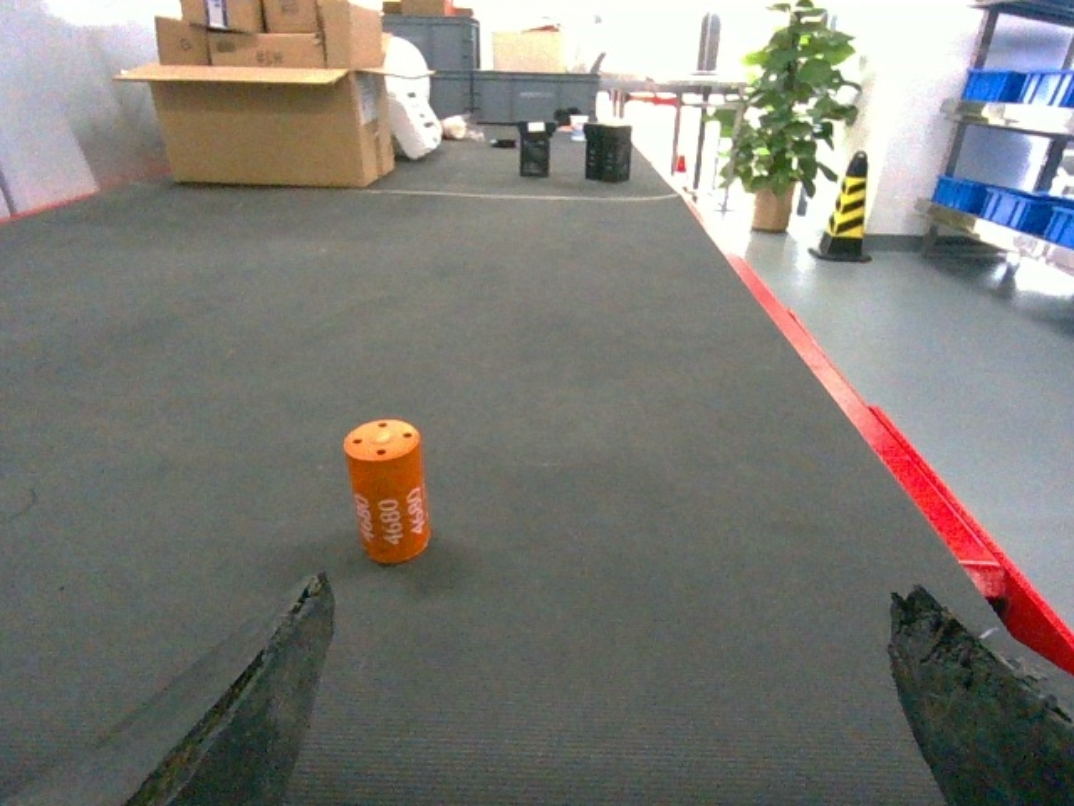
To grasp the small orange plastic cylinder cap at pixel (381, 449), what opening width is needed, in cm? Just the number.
4.1
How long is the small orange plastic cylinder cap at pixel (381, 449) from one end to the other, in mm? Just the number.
89
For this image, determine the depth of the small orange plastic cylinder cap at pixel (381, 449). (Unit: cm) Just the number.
38.8
